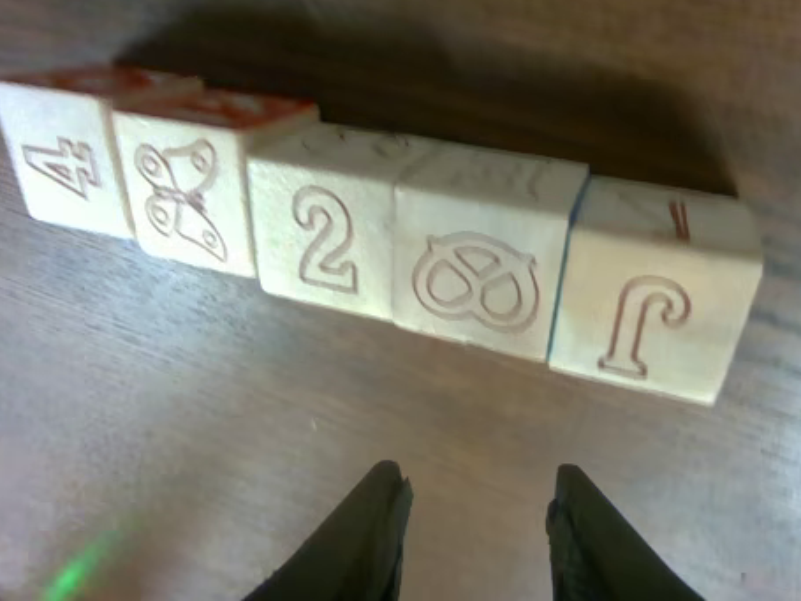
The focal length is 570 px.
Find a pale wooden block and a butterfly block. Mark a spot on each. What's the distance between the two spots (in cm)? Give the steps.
Pale wooden block: at (664, 265), depth ≈ 9.1 cm
Butterfly block: at (187, 136), depth ≈ 10.8 cm
Difference across the image ≈ 8.8 cm
Depth difference = 10.8 - 9.1 = 1.7 cm
Total distance = √(difference across the image² + depth difference²) = √(8.8² + 1.7²) = 9.0 cm
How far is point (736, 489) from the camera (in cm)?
14.4
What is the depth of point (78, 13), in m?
0.138
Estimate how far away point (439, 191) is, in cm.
9.8
